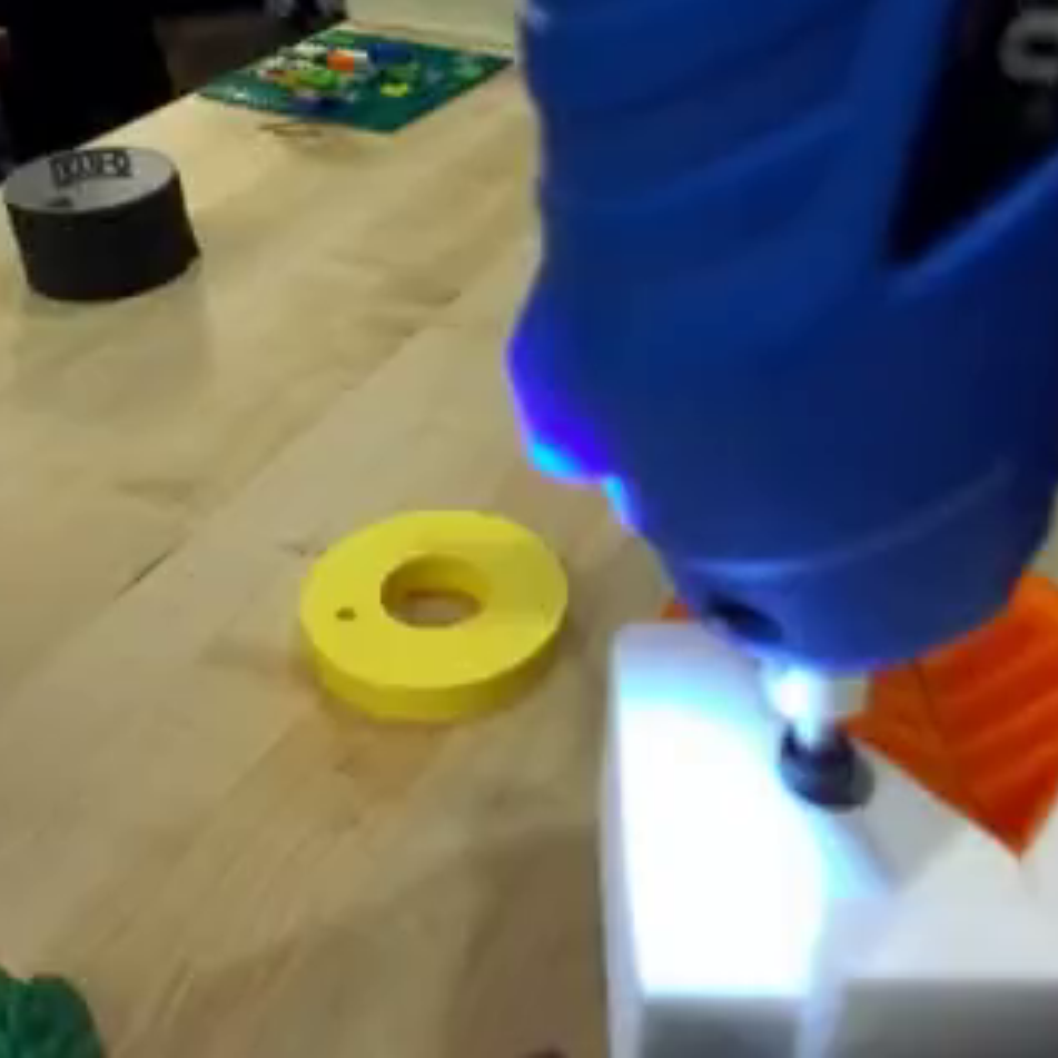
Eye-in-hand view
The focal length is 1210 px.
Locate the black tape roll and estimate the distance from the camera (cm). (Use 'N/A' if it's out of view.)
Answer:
(101, 218), 59.4 cm
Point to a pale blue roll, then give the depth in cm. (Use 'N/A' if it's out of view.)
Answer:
N/A
